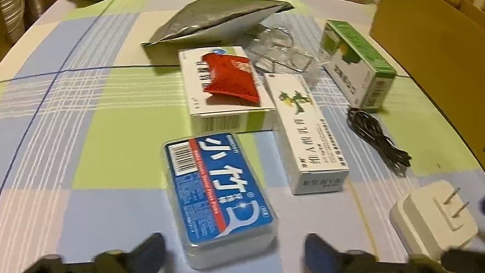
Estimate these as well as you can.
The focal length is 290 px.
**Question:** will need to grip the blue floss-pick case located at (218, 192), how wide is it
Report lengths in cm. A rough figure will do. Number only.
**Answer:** 5

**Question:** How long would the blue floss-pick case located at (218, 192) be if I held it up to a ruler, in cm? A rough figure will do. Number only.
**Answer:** 9

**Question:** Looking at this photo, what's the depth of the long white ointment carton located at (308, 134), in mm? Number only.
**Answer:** 215

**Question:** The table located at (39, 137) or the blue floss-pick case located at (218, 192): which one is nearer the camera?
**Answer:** blue floss-pick case

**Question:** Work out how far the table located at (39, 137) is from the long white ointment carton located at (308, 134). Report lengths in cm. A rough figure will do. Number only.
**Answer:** 24

